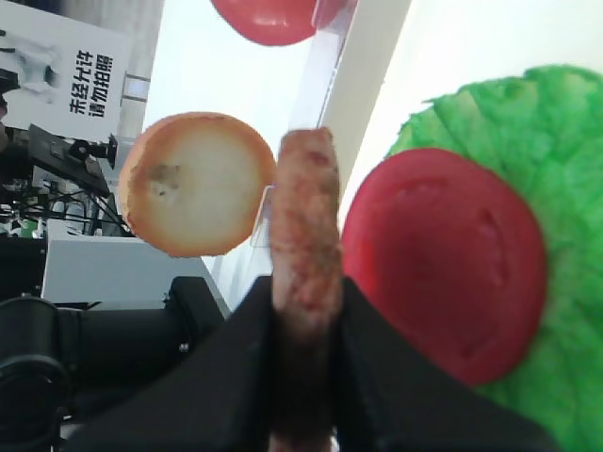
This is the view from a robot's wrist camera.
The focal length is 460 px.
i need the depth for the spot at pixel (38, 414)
Roughly 34.8 cm from the viewpoint.

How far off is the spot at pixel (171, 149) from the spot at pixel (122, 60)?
It comes to 271.0 cm.

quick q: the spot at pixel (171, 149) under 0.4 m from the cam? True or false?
true

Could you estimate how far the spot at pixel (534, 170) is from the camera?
About 13.9 cm.

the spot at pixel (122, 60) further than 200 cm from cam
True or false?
true

